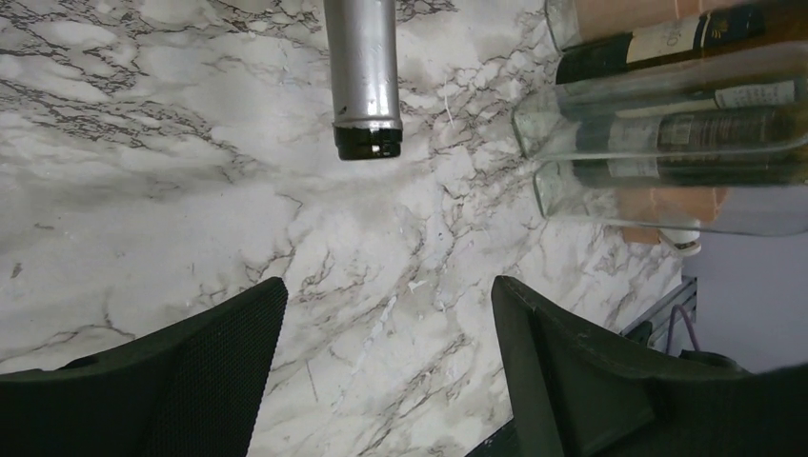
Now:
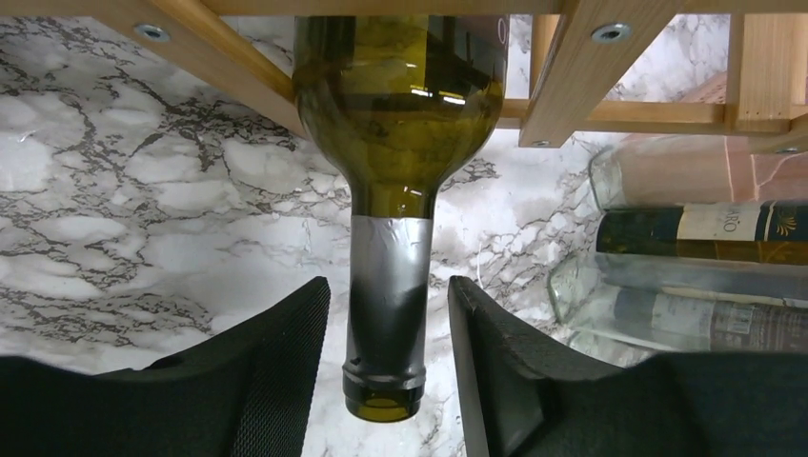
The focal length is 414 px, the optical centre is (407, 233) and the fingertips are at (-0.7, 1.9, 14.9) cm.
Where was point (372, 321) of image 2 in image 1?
[353, 74]
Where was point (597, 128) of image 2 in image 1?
out of view
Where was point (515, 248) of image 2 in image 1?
[478, 82]
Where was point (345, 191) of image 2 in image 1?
[313, 15]
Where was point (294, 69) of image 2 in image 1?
out of view
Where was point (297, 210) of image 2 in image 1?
[271, 31]
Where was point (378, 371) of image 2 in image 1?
[362, 116]
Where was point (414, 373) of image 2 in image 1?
[391, 117]
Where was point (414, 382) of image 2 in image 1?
[392, 123]
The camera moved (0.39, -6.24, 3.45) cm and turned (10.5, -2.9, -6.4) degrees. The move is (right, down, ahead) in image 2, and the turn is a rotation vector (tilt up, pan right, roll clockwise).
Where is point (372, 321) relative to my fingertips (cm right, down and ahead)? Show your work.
Match in image 1: (353, 74)
Lens distortion: small
With the camera's turn undone = (353, 74) rotated by (-10.5, 2.9, 6.4) degrees = (389, 153)
Parallax in y = 153 − 321 = -168 px
Pixels from centre = 153 − 233 = -80 px
Depth = (focal length × move down − pixels from centre × move ahead) / parallax = (414 × (-6.24) − (-80) × 3.45) / (-168) = (-2583.36 − (-276)) / (-168) = -2307.36 / (-168) = 13.7 cm
Right of the camera = (x − centre x) × depth / focal length = (372 − 407) × 13.7 / 414 = -1.2 cm
Down from the camera = (y − centre y) × depth / focal length = (321 − 233) × 13.7 / 414 = 2.9 cm
Offset = (right, down, depth) − fingertips = (-1.2, 2.9, 13.7) − (-0.7, 1.9, 14.9) = (-0.5, 1.0, -1.2) cm
Between the fingers? yes
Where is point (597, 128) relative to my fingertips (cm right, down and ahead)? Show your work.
Match in image 1: out of view, so can't triangulate
Depth ≈ 18.7 cm
Right of the camera = (x − centre x) × depth / focal length = (597 − 407) × 18.7 / 414 = 8.6 cm
Down from the camera = (y − centre y) × depth / focal length = (128 − 233) × 18.7 / 414 = -4.7 cm
Offset = (right, down, depth) − fingertips = (8.6, -4.7, 18.7) − (-0.7, 1.9, 14.9) = (9.3, -6.6, 3.8) cm
Between the fingers? no
